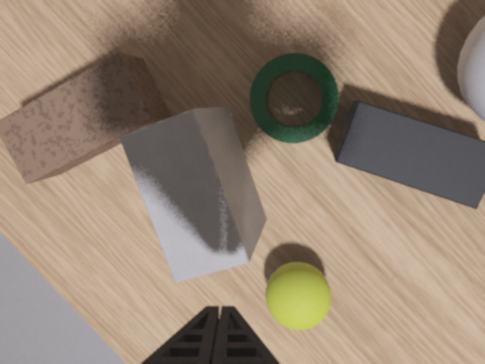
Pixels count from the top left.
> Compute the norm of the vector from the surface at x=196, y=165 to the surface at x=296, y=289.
0.097 meters
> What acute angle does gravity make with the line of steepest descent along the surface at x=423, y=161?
90 deg
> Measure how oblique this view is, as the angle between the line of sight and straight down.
15 deg
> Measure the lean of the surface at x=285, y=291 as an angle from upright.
53 deg
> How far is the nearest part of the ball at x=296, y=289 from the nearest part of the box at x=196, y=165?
0.027 meters
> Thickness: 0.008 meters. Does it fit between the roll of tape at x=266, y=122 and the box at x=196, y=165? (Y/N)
Y
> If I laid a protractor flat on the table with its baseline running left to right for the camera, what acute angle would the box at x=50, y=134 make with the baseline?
26 deg
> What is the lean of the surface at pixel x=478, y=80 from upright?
24 deg
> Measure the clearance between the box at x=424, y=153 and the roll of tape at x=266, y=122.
0.008 meters
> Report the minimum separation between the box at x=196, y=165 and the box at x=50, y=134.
0.005 meters
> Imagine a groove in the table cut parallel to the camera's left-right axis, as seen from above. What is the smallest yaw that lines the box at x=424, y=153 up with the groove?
18 deg
